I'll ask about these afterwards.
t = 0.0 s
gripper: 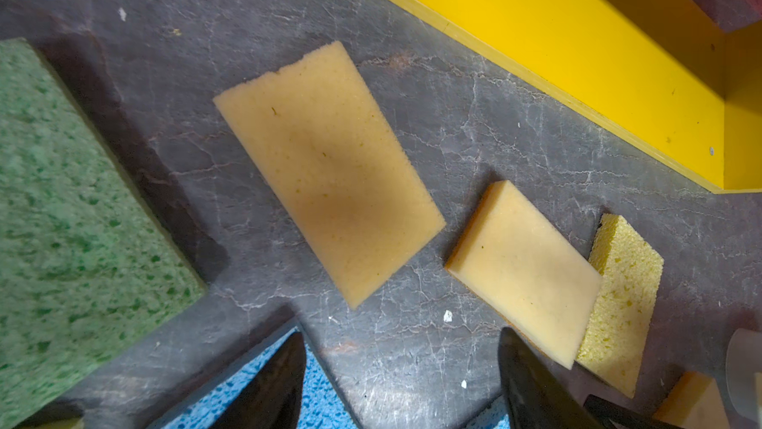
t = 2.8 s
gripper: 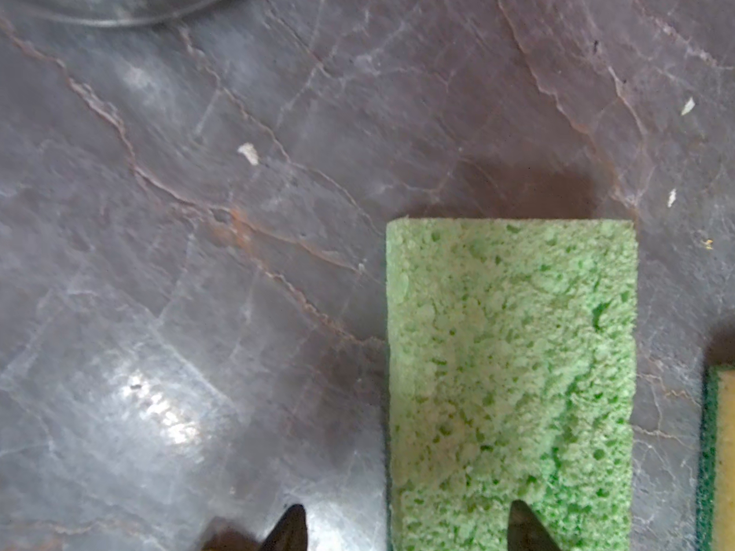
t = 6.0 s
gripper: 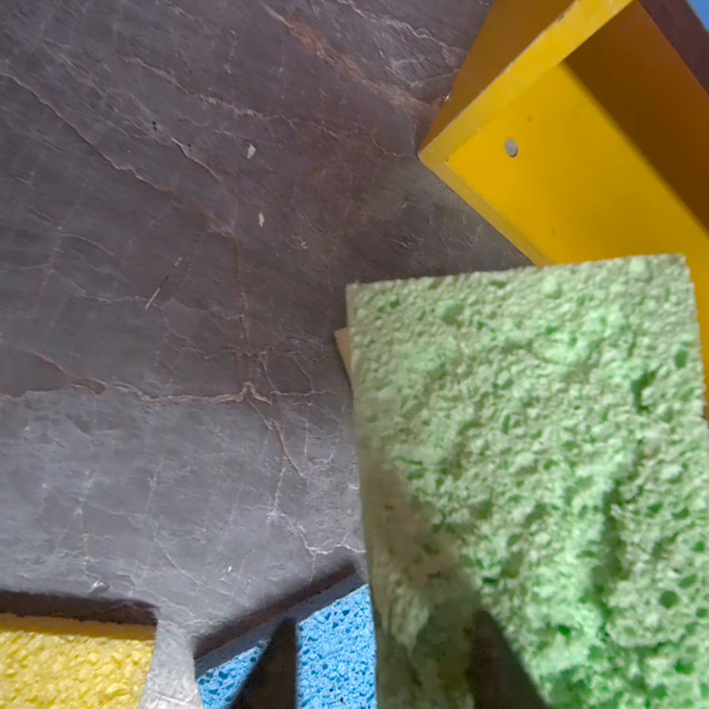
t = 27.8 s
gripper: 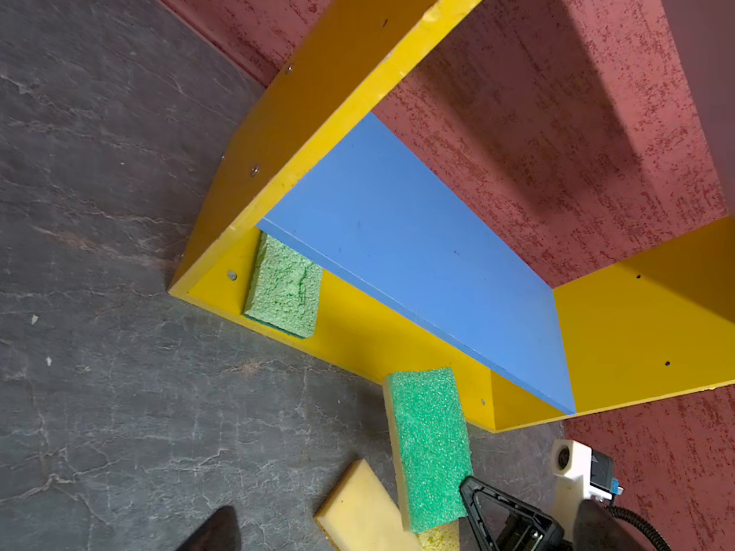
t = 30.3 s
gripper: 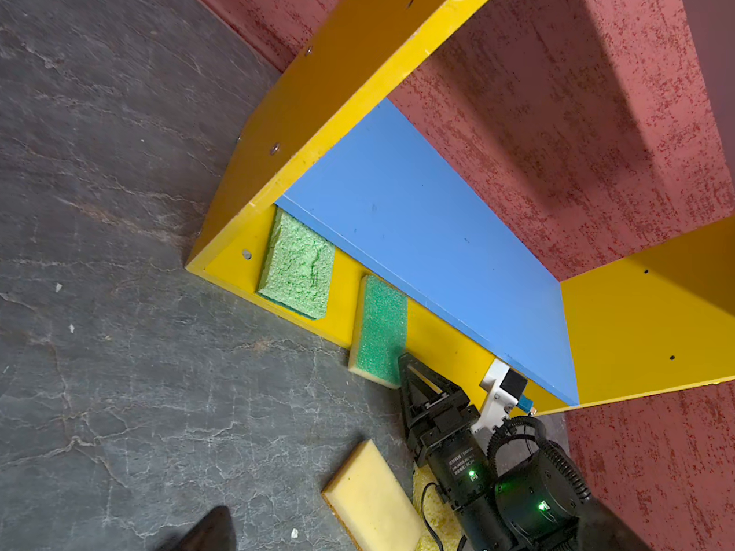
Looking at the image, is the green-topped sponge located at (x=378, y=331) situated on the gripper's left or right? That's left.
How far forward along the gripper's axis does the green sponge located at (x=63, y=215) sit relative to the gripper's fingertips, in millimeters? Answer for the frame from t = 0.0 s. 35 mm more.
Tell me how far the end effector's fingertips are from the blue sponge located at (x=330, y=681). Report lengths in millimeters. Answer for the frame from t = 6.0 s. The blue sponge located at (x=330, y=681) is 131 mm away.
